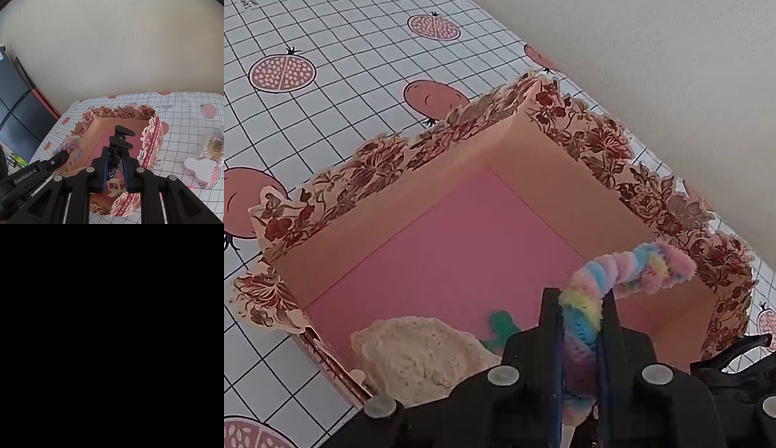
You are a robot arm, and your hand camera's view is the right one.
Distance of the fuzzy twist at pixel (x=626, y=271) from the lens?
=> It's about 11.9 cm away.
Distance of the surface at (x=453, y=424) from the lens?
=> It's about 6.8 cm away.
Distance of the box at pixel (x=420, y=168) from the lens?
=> It's about 24.0 cm away.
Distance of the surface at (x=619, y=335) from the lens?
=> It's about 9.2 cm away.
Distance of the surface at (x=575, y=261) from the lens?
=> It's about 33.8 cm away.
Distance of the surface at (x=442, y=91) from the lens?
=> It's about 39.5 cm away.
